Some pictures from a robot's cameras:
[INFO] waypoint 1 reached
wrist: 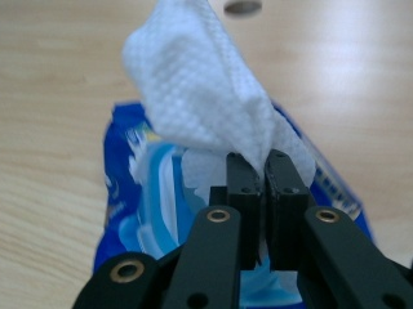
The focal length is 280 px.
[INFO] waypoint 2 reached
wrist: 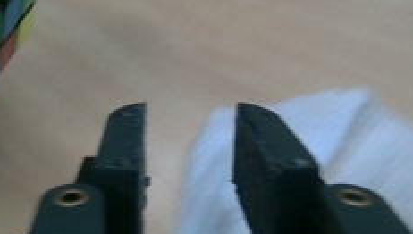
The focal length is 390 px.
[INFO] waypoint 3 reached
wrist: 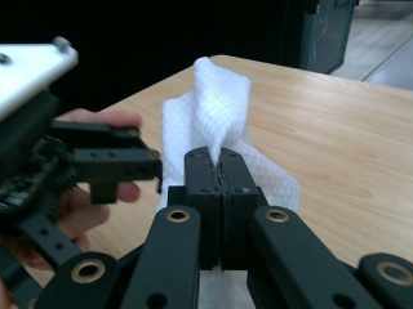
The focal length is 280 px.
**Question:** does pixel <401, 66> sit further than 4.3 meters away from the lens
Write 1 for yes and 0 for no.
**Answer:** 0

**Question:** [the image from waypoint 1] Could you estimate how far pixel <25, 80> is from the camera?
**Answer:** Approximately 0.312 meters

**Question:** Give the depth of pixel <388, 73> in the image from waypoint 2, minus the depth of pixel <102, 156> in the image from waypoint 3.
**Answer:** 0.037 meters

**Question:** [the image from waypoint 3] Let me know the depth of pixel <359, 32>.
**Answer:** Approximately 2.575 meters

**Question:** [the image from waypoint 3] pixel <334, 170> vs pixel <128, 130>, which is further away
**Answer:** Pixel <334, 170>

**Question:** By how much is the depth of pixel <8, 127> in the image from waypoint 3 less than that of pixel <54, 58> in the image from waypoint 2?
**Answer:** 0.141 meters

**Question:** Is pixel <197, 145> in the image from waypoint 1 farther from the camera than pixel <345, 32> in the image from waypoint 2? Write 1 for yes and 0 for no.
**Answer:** 0

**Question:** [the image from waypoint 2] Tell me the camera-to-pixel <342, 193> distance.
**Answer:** Approximately 0.073 meters

